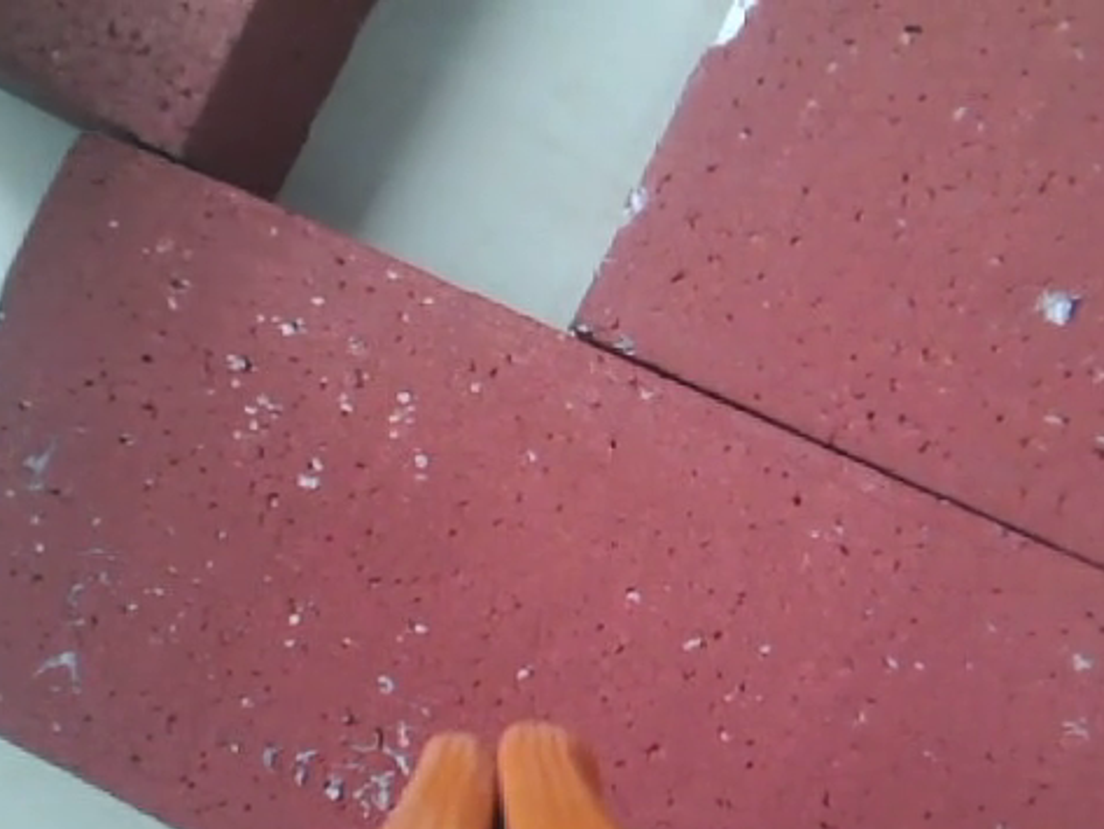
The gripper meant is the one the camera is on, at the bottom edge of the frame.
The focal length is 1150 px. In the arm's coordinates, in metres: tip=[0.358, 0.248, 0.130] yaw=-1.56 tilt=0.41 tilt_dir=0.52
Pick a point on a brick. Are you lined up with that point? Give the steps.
Brick: at (269, 512)
Where the gripper would land: (602, 680)
Error right in the image ≈ -0.066 m
Error up in the image ≈ 0.031 m
Image right, in the arm's axes = (cos(yaw), sin(yaw)) = (cos(-1.56), sin(-1.56)) = (0.011, -1.000)
Image up, in the arm's axes = (-sin(yaw), cos(yaw)) = (1.000, 0.011)
Move = error right × image right + error up × image up = -0.066 × (0.011, -1.000) + 0.031 × (1.000, 0.011) = (0.030, 0.066) m
Goal = tip + move = (0.358, 0.248) + (0.030, 0.066) = (0.388, 0.314) m
Length of the move = √(0.030² + 0.066²) = 0.072 m
Lined up (within 0.02 m)? 0.072 ≥ 0.02, so no
